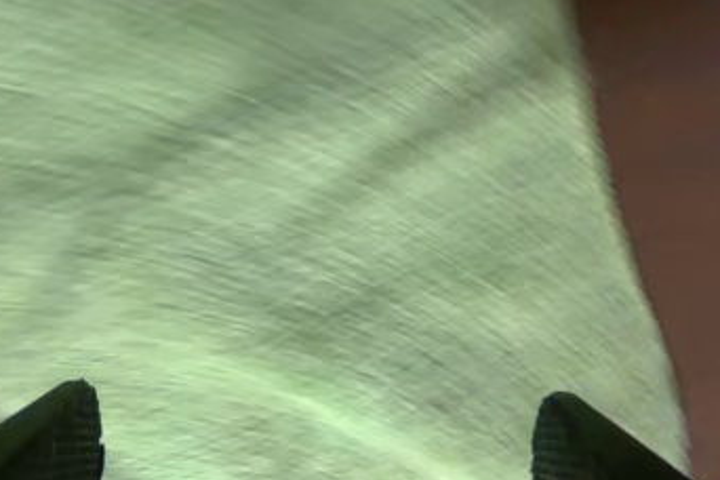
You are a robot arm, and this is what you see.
**Question:** How far should the fingers shift up or down, in the wrist frame, to be in line with the cloth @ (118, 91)?
A: 3.2 cm up
B: 3.2 cm down
**Answer:** A: 3.2 cm up

**Question:** What lateral offset do the fingertips have to make up to be aligned with the cloth?
A: 4.0 cm to the right
B: 4.0 cm to the left
**Answer:** B: 4.0 cm to the left

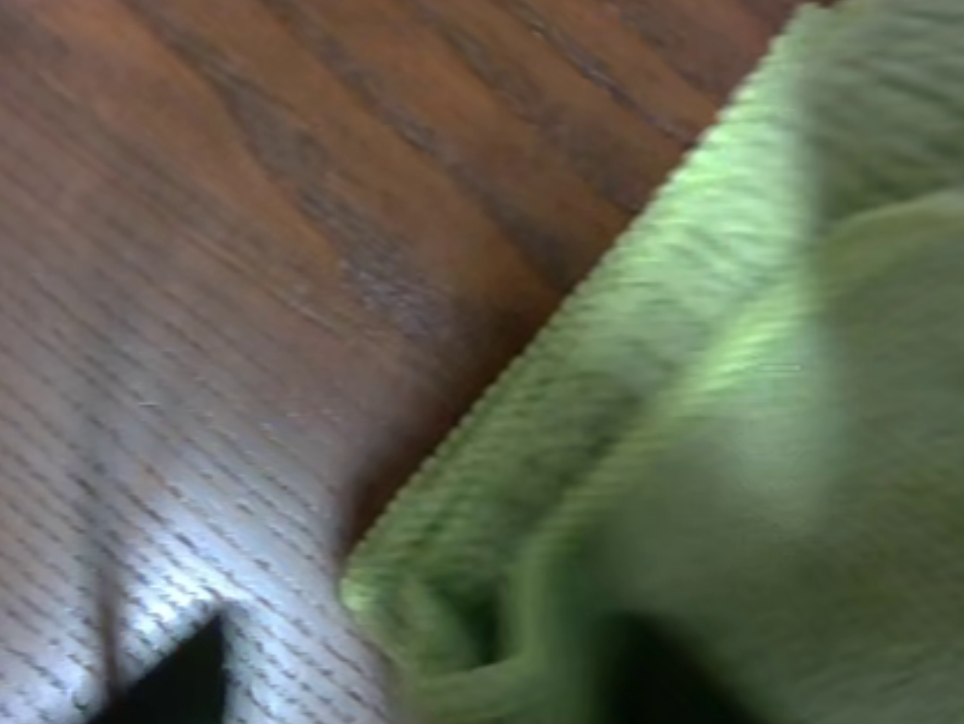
**Question:** How far should the fingers shift up or down, in the wrist frame, to be in line with the cloth @ (812, 454)?
A: 2.1 cm up
B: 2.1 cm down
**Answer:** A: 2.1 cm up

**Question:** What lateral offset do the fingertips have to make up to be aligned with the cloth @ (812, 454)?
A: 5.2 cm to the right
B: 5.2 cm to the left
**Answer:** A: 5.2 cm to the right

